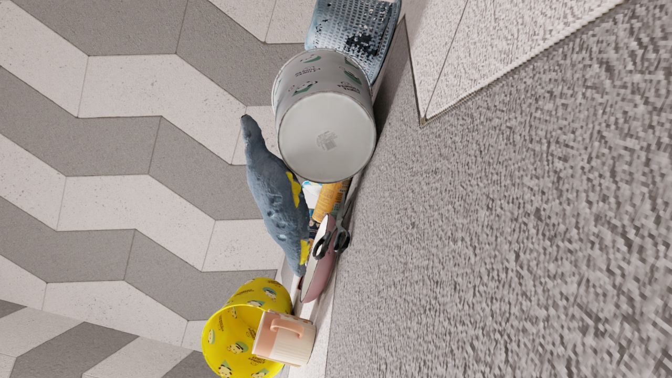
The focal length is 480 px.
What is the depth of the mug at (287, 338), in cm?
91.9
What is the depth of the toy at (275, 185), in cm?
94.4
